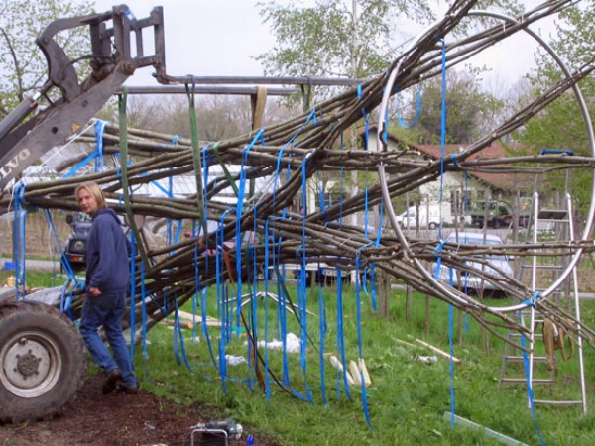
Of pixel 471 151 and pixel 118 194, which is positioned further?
pixel 118 194

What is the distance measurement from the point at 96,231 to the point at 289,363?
9.32ft

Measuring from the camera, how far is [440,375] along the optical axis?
791cm

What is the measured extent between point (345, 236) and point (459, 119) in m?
16.2

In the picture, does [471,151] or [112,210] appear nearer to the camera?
[471,151]

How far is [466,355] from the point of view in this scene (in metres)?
9.47

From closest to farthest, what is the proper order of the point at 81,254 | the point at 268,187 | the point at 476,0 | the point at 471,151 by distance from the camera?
the point at 476,0
the point at 471,151
the point at 268,187
the point at 81,254

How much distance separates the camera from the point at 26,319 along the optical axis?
6.05 meters

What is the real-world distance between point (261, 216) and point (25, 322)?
207cm

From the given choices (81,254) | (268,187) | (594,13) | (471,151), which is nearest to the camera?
(471,151)

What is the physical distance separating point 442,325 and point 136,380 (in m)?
5.50

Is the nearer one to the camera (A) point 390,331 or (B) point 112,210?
(B) point 112,210

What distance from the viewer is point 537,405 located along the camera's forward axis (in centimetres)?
726

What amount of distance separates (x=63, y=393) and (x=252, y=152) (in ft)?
7.94

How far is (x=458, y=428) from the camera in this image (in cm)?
606

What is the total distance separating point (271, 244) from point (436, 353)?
346cm

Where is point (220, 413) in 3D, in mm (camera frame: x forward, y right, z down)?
(6305, -622, 1544)

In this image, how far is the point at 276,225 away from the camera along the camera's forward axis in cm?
662

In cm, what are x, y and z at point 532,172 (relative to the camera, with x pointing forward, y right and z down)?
(536, 161, -34)

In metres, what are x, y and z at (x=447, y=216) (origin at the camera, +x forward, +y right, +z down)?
(29.72, 5.73, -0.25)

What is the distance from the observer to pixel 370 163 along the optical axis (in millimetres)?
5785

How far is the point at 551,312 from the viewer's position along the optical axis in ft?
15.8

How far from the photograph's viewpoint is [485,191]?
1056 centimetres
